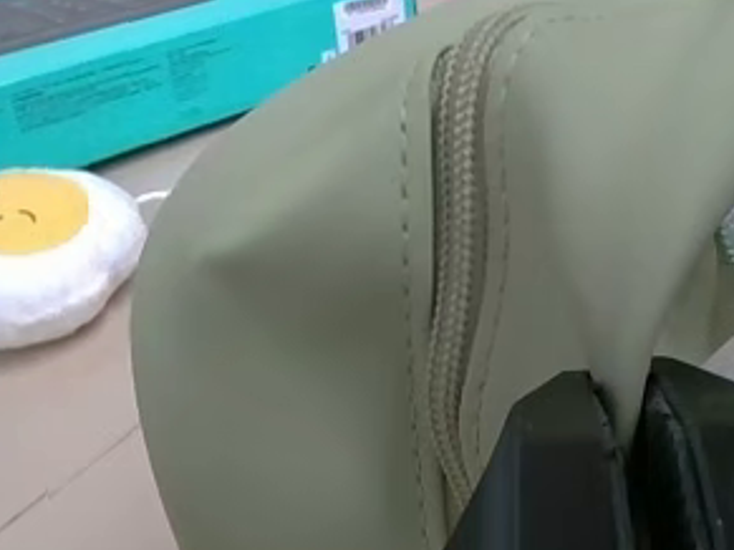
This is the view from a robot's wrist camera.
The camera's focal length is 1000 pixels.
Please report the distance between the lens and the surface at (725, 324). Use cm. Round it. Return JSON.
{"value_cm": 12}

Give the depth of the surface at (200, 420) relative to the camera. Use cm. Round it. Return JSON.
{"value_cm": 14}

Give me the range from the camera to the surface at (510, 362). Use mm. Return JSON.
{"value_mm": 113}

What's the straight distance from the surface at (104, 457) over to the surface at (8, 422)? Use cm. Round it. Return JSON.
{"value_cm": 4}

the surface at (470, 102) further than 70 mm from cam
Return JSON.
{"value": true}

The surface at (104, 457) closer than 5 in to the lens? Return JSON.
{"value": false}

